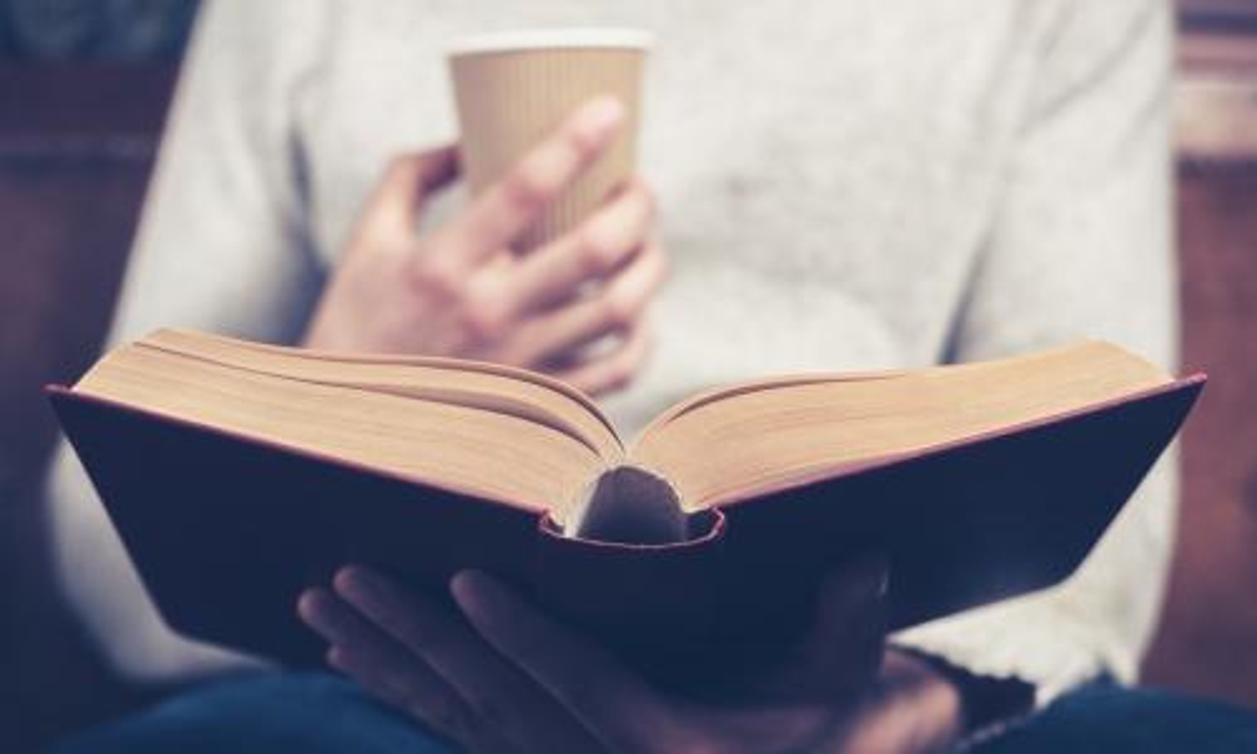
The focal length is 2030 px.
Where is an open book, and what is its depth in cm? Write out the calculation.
Position in the image: (604, 501)
Edges: (101, 481), (1137, 481)
Span in pixels = 1137 − 101 = 1036 px
Actual span ≈ 30.2 cm
Depth = focal length × actual span / span in pixels = 2030 × 30.2 / 1036 = 59.2 cm
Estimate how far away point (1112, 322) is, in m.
0.903
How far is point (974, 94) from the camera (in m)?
0.947
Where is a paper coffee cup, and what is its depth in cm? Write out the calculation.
Position in the image: (539, 101)
Edges: (519, 250), (592, 28)
Span in pixels = √((592 − 519)² + (250 − 28)²) = 234 px
Actual span ≈ 8.6 cm
Depth = focal length × actual span / span in pixels = 2030 × 8.6 / 234 = 74.6 cm
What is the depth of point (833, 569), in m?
0.625
